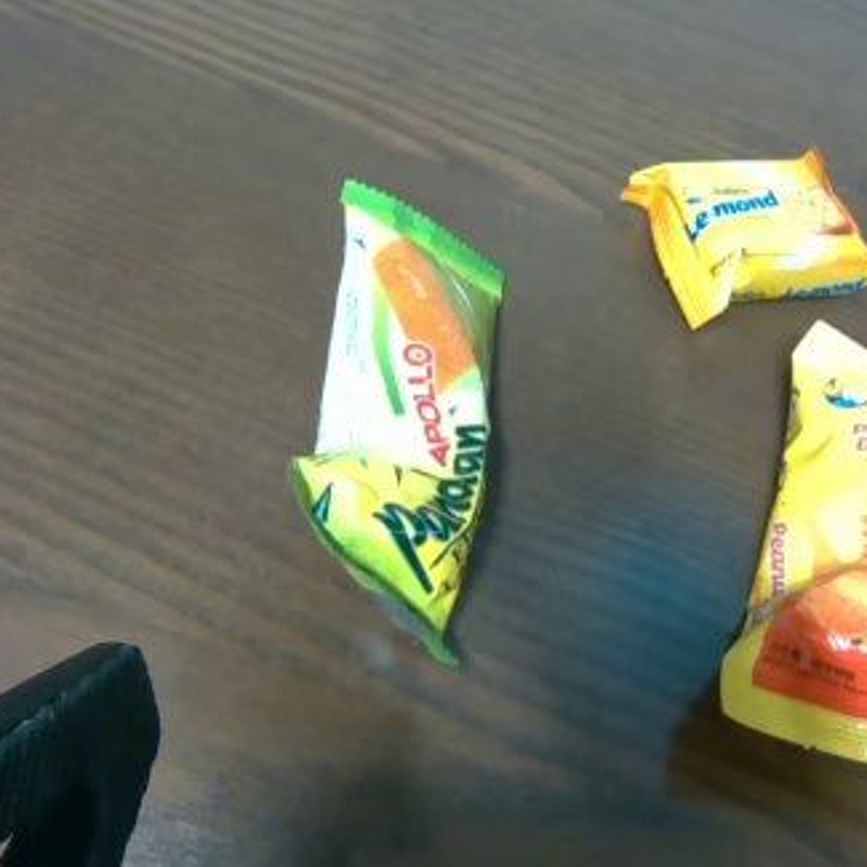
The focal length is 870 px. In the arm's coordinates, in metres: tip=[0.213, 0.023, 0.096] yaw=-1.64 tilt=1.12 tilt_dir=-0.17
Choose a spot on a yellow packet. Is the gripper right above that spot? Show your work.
Yellow packet: pixel (838, 665)
Where the gripper would land: (432, 857)
Gap right in the picture ≈ 0.087 m
Gap up in the picture ≈ 0.039 m
Picture right, in the arm's axes = (cos(yaw), sin(yaw)) = (cos(-1.64), sin(-1.64)) = (-0.069, -0.998)
Picture up, in the arm's axes = (-sin(yaw), cos(yaw)) = (0.998, -0.069)
Move = gap right * picture right + gap up * picture up = 0.087 * (-0.069, -0.998) + 0.039 * (0.998, -0.069) = (0.033, -0.090) m
Target = tip + move = (0.213, 0.023) + (0.033, -0.090) = (0.246, -0.067) m
Distance to move = sqrt(0.033^2 + (-0.090)^2) = 0.096 m
Lined up (within 0.02 m)? 0.096 >= 0.02, so no
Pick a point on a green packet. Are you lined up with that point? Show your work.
Green packet: pixel (388, 481)
Where the gripper would land: (432, 857)
Gap right in the picture ≈ -0.020 m
Gap up in the picture ≈ 0.071 m
Picture right, in the arm's axes = (cos(yaw), sin(yaw)) = (cos(-1.64), sin(-1.64)) = (-0.069, -0.998)
Picture up, in the arm's axes = (-sin(yaw), cos(yaw)) = (0.998, -0.069)
Move = gap right * picture right + gap up * picture up = -0.020 * (-0.069, -0.998) + 0.071 * (0.998, -0.069) = (0.072, 0.015) m
Target = tip + move = (0.213, 0.023) + (0.072, 0.015) = (0.285, 0.038) m
Distance to move = sqrt(0.072^2 + 0.015^2) = 0.074 m
Lined up (within 0.02 m)? 0.074 >= 0.02, so no
